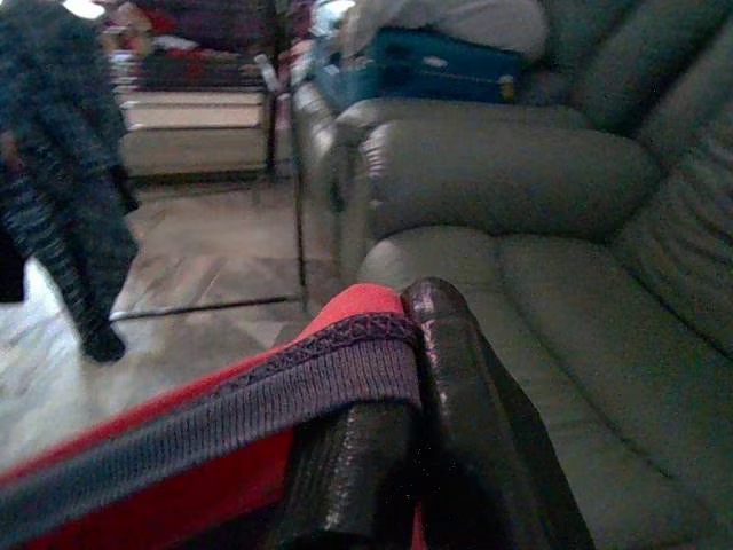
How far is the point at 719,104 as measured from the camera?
0.794 meters

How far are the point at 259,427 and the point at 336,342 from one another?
1.5 centimetres

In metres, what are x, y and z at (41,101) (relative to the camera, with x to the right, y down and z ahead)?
(-0.332, -0.176, 0.475)

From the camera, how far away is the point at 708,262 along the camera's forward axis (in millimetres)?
713

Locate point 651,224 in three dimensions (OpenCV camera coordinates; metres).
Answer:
(0.510, -0.086, 0.815)

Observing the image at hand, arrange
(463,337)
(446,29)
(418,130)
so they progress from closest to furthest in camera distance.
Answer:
1. (463,337)
2. (418,130)
3. (446,29)

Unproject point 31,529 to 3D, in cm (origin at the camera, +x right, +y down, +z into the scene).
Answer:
(-5.1, 3.9, 7.1)

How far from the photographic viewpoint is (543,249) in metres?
0.810

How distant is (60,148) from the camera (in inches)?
19.29

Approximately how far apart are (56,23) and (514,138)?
2.237 ft

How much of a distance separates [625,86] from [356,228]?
64.4 centimetres

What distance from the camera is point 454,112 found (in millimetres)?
905

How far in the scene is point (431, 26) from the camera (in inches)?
37.86

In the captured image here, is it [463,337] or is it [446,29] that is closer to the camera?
[463,337]

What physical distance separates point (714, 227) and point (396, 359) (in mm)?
856

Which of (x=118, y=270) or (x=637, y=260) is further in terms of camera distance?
(x=637, y=260)

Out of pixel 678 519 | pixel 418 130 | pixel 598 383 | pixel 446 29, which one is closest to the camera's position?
pixel 678 519

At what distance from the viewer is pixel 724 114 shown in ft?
2.532

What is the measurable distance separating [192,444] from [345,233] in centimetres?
106.4

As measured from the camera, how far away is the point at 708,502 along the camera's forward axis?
0.472 metres

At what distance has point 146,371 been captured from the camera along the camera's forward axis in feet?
3.193

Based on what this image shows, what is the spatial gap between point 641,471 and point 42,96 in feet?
2.394

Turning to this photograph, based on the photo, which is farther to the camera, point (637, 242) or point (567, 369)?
point (637, 242)
